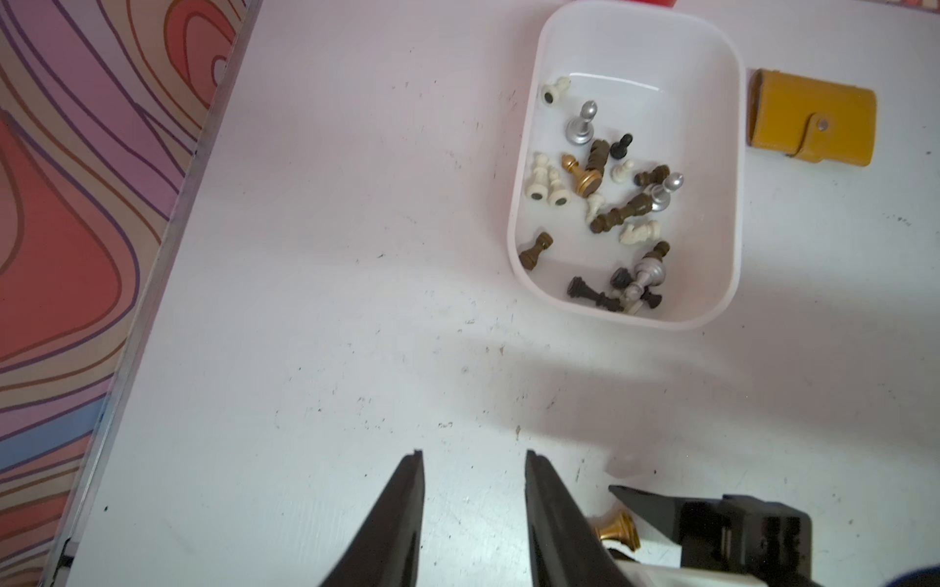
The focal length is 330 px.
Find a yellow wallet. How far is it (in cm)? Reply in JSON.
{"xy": [810, 119], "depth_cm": 30.1}
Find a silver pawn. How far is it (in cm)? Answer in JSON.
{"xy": [579, 131], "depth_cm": 30.6}
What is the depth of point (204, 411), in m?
0.273
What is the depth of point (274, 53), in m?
0.337
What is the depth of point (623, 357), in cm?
28.0
